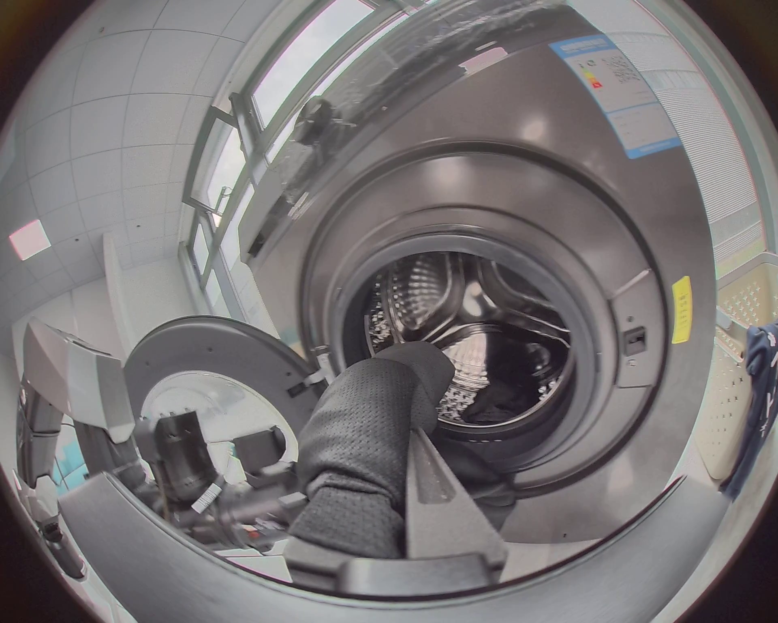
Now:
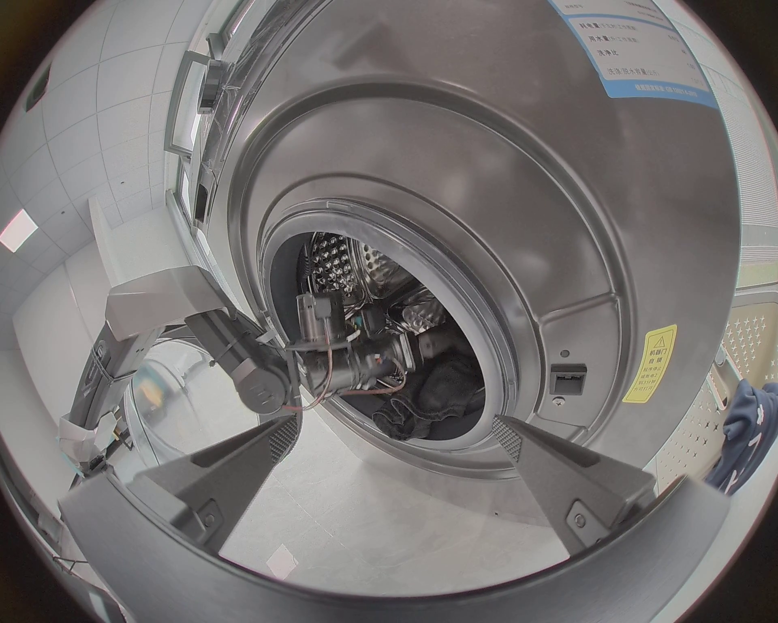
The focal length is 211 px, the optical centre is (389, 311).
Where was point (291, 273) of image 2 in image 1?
[359, 305]
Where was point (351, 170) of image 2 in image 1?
[472, 202]
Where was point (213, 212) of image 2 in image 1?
[279, 243]
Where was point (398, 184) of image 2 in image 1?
[512, 213]
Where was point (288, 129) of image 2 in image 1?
[410, 166]
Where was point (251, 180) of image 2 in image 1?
[348, 209]
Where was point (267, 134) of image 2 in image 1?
[384, 168]
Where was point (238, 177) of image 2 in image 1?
[332, 205]
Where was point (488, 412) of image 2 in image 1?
[580, 395]
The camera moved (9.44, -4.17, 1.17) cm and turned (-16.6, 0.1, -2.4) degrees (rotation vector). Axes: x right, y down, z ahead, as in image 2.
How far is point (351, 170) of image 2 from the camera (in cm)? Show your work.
Same point in image 1: (472, 202)
Lens distortion: too large to triangulate
Depth ~ 11.1 cm
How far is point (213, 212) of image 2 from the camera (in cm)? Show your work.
Same point in image 1: (279, 243)
Lens distortion: too large to triangulate
Depth ~ 22.9 cm
